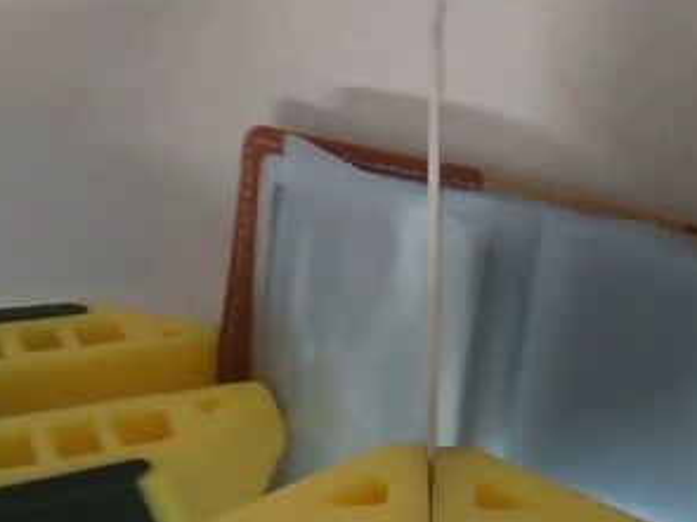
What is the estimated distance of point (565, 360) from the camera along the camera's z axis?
14.9cm

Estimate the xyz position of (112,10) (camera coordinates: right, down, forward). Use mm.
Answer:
(-64, -68, 251)

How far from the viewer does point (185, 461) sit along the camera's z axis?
166 mm

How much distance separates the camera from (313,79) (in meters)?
0.199

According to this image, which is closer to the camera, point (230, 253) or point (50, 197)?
point (230, 253)

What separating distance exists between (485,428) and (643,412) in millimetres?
30

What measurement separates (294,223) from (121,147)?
0.277 feet

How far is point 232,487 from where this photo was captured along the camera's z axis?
0.585 feet

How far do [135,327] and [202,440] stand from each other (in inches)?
1.83

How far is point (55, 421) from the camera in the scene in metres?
0.175

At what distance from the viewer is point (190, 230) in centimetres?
23.2

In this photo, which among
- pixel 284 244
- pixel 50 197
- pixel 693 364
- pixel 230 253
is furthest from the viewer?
pixel 50 197

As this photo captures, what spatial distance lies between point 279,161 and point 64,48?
11.2 cm

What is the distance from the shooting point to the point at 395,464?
0.088 metres

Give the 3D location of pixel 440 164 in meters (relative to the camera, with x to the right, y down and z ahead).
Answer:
(0.017, -0.018, 0.174)

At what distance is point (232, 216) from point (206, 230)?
0.034 feet

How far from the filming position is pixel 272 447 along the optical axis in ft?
0.627

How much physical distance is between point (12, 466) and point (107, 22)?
0.130 meters

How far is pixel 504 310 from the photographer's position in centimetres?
15.7

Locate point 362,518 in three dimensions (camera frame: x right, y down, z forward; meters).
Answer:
(0.001, 0.021, 0.078)

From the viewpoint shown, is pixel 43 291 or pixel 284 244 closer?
pixel 284 244

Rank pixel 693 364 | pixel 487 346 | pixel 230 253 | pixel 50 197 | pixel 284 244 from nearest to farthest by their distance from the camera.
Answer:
1. pixel 693 364
2. pixel 487 346
3. pixel 284 244
4. pixel 230 253
5. pixel 50 197
